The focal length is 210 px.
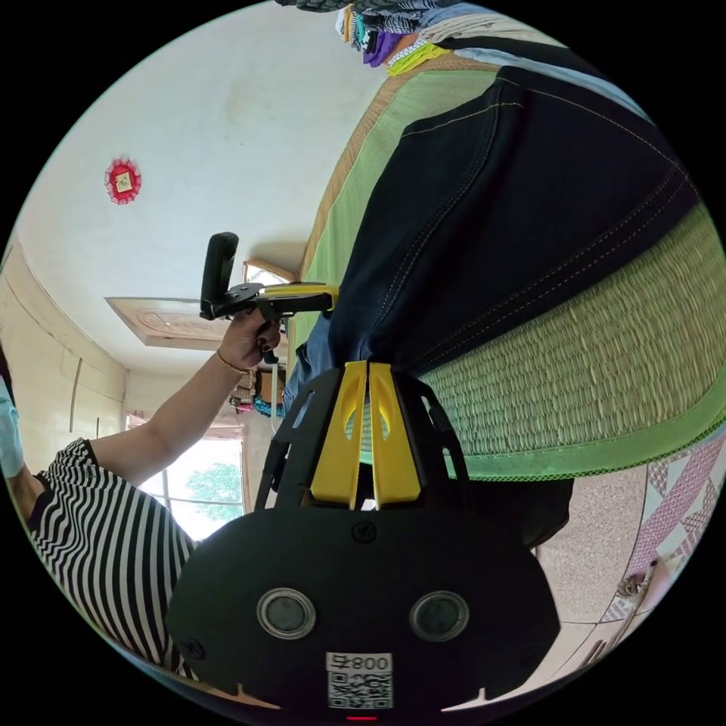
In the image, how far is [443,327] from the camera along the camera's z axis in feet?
0.57

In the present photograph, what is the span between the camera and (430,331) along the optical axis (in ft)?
0.60

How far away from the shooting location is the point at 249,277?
4.071 feet

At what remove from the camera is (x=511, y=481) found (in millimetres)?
113

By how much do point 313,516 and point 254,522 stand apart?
1.7 cm

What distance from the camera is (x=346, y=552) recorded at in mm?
40

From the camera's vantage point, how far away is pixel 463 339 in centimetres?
15.8

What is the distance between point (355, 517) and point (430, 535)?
2.0 centimetres

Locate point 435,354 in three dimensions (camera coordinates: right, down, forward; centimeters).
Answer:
(6.5, -1.4, 18.3)

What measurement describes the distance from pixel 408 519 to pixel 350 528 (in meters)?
0.01

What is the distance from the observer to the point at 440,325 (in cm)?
17.5

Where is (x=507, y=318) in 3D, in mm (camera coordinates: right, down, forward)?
(100, -35, 125)

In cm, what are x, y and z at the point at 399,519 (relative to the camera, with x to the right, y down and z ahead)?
(1.0, 3.9, 4.7)

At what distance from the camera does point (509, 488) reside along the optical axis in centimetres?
11.7

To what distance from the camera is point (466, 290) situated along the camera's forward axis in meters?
0.15
